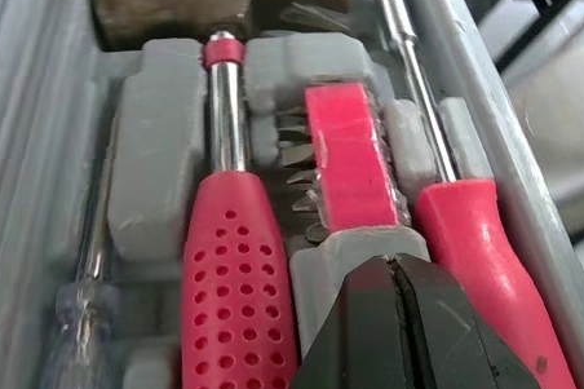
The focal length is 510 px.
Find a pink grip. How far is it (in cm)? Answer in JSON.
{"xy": [237, 314], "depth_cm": 9.2}
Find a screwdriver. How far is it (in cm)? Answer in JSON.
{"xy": [459, 217], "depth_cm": 11.2}
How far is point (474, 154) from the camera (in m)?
0.13
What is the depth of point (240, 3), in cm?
14.7
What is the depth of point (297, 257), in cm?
10.7
